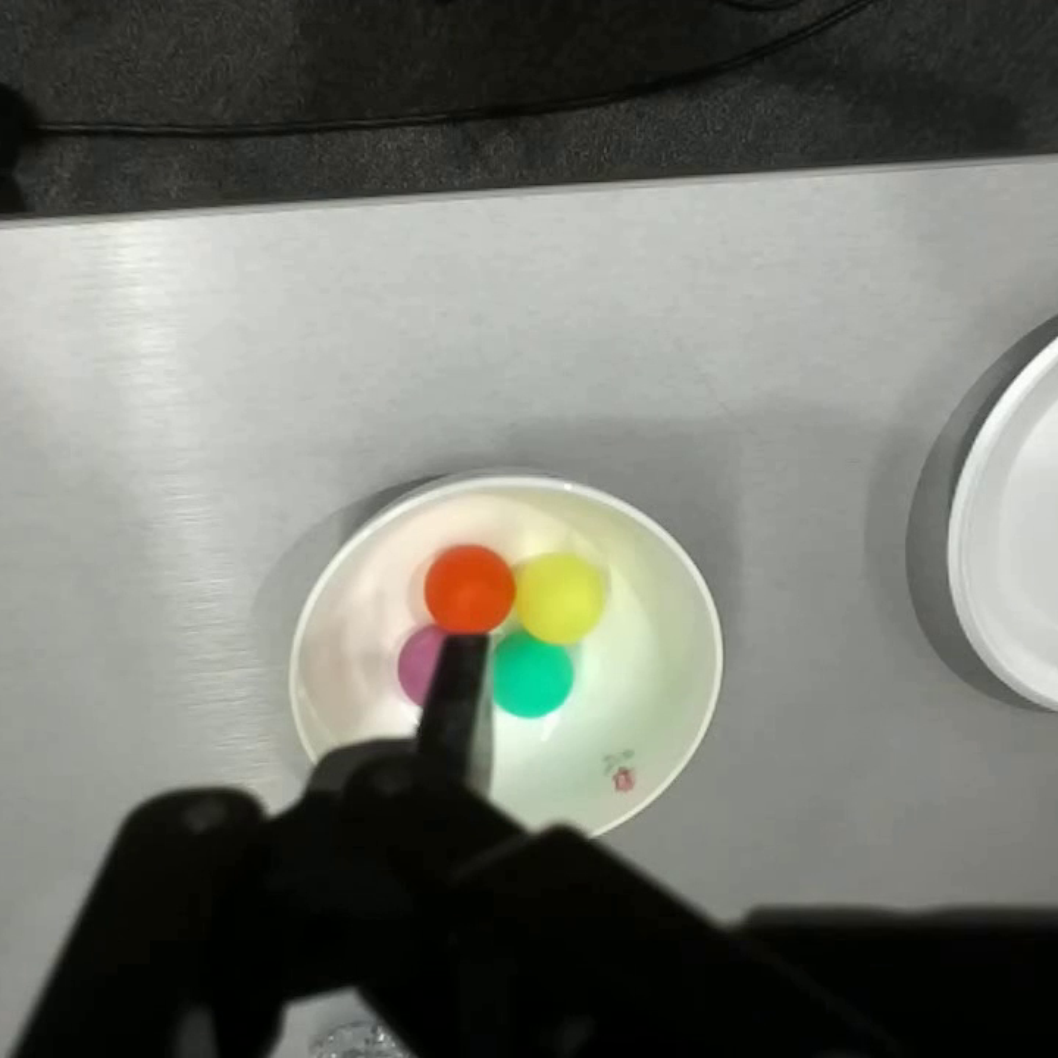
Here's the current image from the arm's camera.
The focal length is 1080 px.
Prompt: Width of the yellow ball near [560, 582] greater than 7.5 centimeters?
Response: No.

Prompt: Estimate the distance that separates the red-orange ball near [469, 578] and the yellow ball near [560, 582]. (in centimetres) A rough figure will do. Leave out the unit.
Response: 4

Prompt: How far is the green ball near [528, 659] from where the picture was taken? (in centimetres) A rough figure will do. Leave out the unit.
Response: 48

